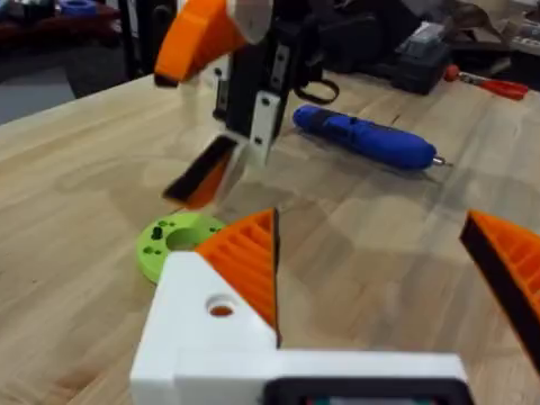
Of the two, the blue screwdriver seen at [396, 147] and the green disc seen at [181, 230], the farther is the blue screwdriver.
A grasp on the blue screwdriver seen at [396, 147] requires a jaw opening of about 45 millimetres.
Lengthwise, the blue screwdriver seen at [396, 147] comes in at around 224 millimetres.
